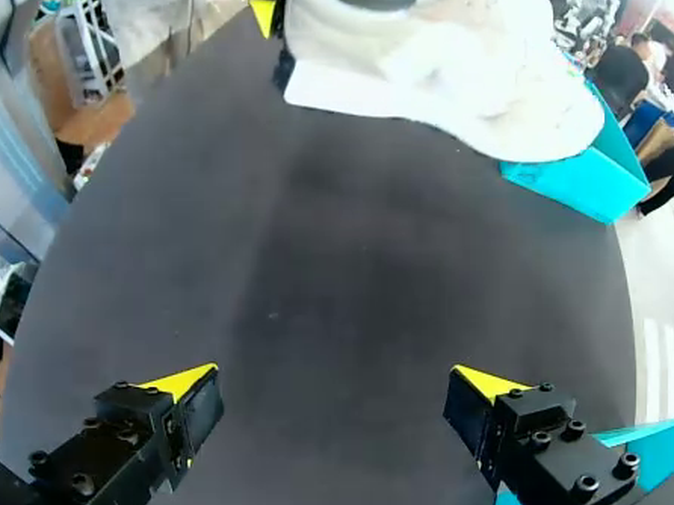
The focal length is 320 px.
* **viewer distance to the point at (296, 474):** 25.9 cm.
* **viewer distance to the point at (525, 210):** 45.6 cm.
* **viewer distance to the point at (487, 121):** 19.4 cm.
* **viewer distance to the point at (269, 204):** 39.0 cm.
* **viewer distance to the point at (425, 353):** 33.4 cm.
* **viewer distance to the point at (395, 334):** 33.9 cm.
